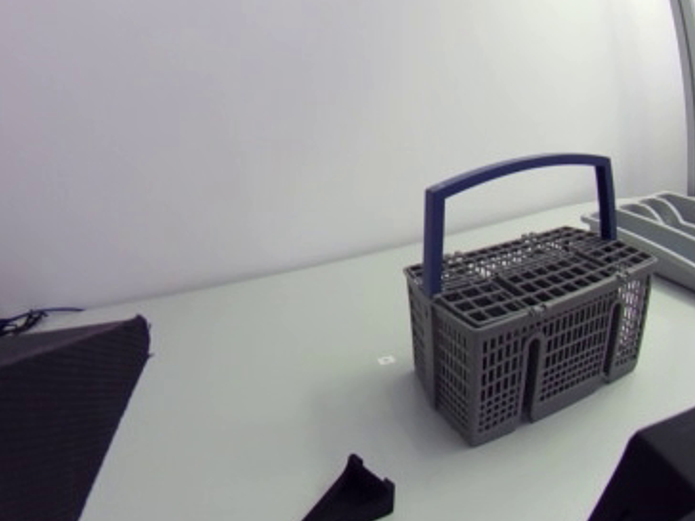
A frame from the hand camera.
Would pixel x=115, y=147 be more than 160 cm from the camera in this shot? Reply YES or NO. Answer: NO
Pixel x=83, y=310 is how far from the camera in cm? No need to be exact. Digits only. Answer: 73
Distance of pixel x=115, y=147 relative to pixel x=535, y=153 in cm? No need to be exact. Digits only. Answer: 90
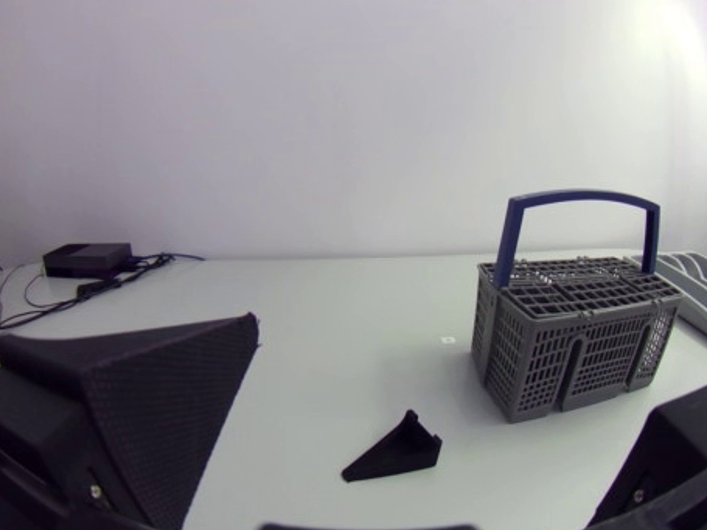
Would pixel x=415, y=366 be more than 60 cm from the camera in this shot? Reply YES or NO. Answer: NO
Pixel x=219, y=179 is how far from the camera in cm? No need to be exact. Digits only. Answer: 76
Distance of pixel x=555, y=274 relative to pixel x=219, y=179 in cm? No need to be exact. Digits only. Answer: 71
